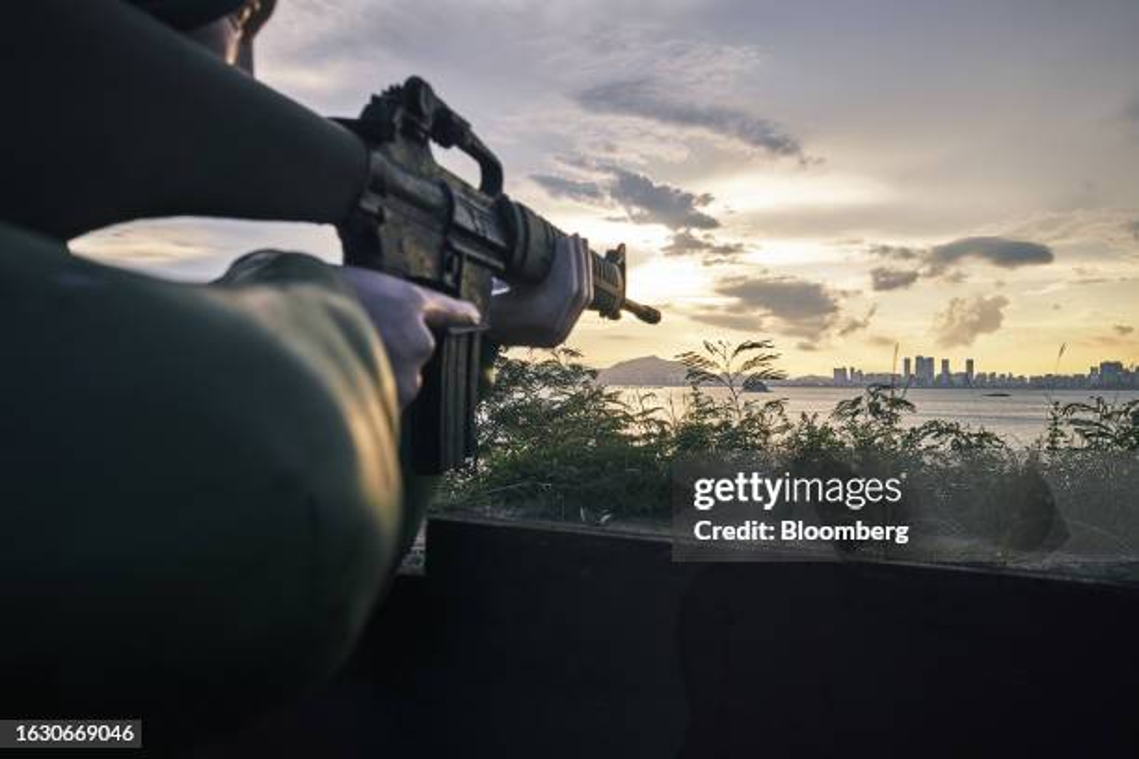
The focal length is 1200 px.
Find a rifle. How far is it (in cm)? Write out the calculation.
Position in the image: (451, 252)
Edges: (410, 80), (473, 452)
Span in pixels = √((473 − 410)² + (452 − 80)²) = 377 px
Physical span ≈ 31.0 cm
Distance = focal length × physical span ÷ span in pixels = 1200 × 31.0 ÷ 377 = 98.7 cm
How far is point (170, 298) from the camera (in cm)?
54.2
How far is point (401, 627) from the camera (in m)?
0.98
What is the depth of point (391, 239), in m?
0.93
